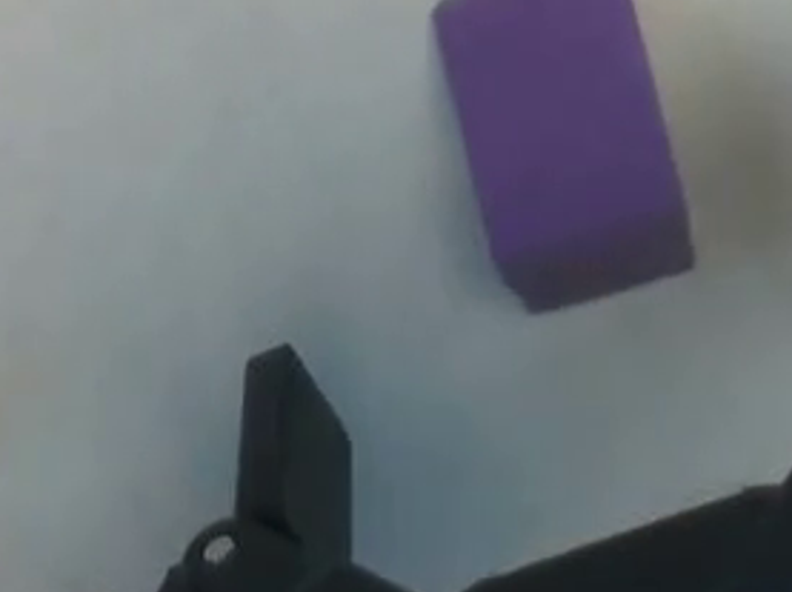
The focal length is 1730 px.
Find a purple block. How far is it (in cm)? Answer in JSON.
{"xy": [573, 170], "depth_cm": 25.4}
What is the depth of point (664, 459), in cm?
31.4
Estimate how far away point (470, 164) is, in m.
0.26
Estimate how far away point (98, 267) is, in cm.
28.9
